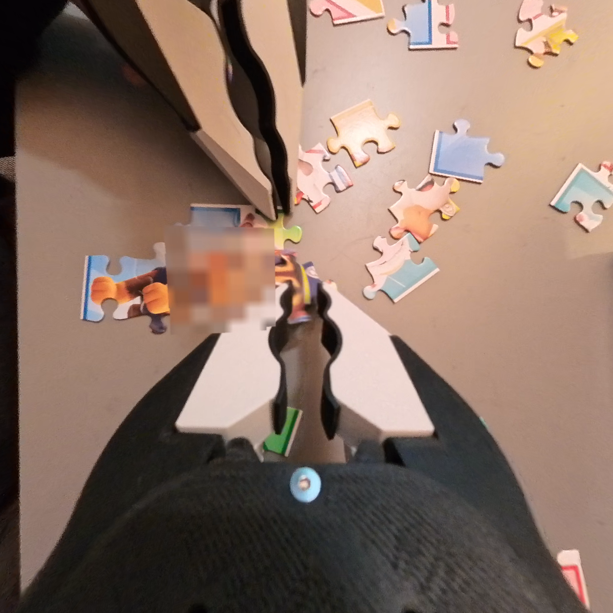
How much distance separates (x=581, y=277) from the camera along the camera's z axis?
0.176 metres

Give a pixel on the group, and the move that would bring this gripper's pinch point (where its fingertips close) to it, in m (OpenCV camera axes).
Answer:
[126, 288], offset (-0.120, 0.003, 0.018)

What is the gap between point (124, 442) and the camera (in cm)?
6.0

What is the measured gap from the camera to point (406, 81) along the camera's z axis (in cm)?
18.5

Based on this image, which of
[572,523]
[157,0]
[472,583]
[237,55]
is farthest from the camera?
[572,523]

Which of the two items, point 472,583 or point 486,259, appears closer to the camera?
point 472,583

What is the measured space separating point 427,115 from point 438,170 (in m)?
0.042

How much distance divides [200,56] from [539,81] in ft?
0.768

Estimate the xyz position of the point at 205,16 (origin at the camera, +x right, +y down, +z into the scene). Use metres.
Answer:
(-0.040, -0.115, 0.102)

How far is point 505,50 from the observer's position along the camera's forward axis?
18.7 cm

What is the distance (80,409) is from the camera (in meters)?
0.165

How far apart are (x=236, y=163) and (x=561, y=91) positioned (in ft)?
0.788

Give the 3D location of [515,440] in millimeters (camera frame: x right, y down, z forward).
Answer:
(136, 88, 168)

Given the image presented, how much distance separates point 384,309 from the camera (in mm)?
173

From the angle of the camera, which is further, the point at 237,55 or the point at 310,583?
the point at 237,55

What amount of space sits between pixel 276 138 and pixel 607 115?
0.241 meters

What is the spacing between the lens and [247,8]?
0.108 m

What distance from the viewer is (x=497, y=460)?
0.189 ft
